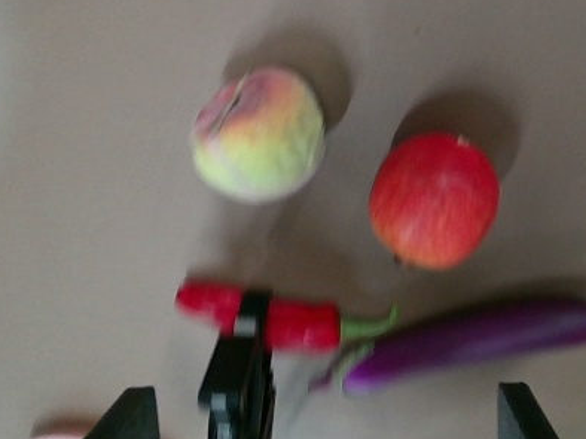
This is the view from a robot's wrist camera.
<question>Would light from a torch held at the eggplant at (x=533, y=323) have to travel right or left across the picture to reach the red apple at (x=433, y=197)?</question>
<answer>left</answer>
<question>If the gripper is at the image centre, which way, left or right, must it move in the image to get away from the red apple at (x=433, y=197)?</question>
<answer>left</answer>
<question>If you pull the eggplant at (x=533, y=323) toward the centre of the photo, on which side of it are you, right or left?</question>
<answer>left</answer>
